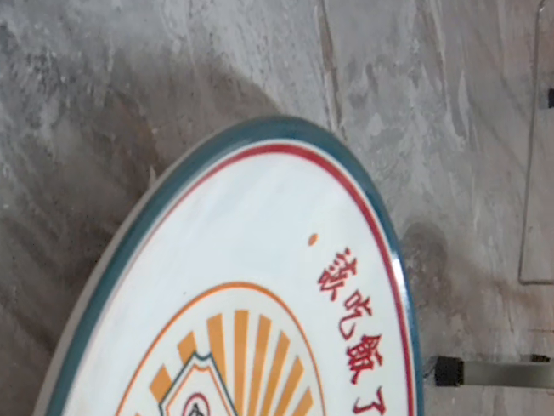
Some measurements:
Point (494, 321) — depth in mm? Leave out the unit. 479
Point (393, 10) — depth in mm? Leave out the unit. 302
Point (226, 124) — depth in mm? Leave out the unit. 175
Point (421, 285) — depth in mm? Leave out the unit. 330
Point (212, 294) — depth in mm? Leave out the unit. 149
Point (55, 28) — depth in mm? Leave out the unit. 119
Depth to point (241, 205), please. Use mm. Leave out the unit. 153
